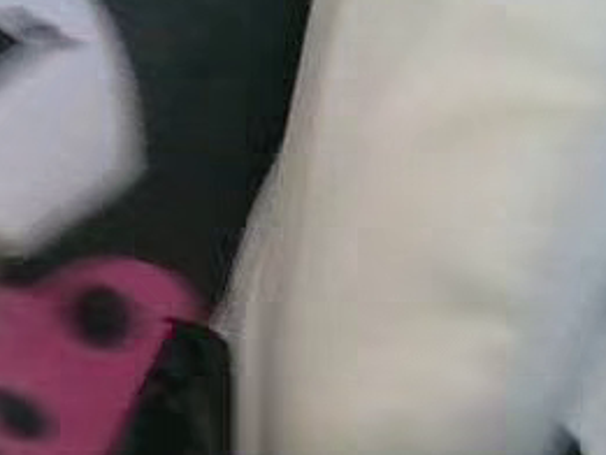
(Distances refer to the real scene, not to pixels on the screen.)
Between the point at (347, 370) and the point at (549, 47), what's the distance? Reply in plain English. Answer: The distance is about 1.0 inches.
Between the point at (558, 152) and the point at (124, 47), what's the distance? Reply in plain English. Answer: The distance is about 2.0 inches.
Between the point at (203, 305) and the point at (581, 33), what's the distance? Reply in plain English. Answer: The distance is about 2.1 inches.
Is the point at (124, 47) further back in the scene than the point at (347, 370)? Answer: Yes
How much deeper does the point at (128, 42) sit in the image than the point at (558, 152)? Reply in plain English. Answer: 1.3 inches behind.
